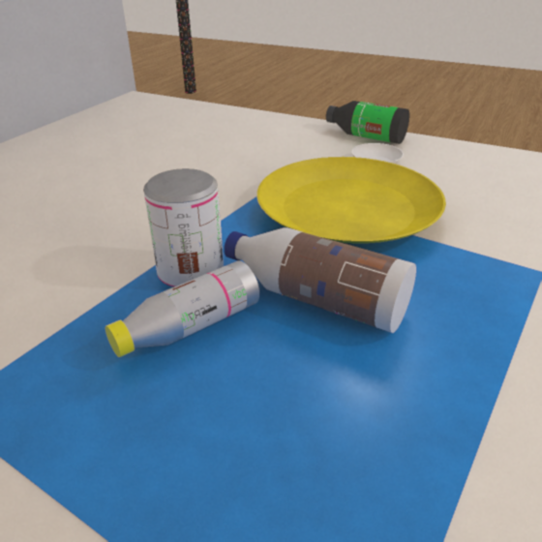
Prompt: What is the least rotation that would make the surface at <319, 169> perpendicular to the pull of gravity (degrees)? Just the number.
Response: 30

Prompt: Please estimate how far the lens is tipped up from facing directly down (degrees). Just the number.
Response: 55

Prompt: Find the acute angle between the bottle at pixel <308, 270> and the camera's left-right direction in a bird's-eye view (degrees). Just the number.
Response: 30

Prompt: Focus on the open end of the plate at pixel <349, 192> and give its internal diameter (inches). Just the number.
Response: 9

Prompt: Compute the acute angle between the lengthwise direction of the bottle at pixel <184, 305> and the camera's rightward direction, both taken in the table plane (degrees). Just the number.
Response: 37

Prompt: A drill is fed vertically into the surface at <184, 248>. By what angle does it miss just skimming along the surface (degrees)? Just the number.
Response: 0

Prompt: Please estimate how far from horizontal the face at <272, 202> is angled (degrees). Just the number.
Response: 29

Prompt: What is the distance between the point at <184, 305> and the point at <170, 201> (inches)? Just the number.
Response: 4

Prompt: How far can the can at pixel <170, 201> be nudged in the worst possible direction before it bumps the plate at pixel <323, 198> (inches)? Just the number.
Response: 3

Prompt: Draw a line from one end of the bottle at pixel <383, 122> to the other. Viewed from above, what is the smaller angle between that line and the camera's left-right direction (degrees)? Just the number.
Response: 31

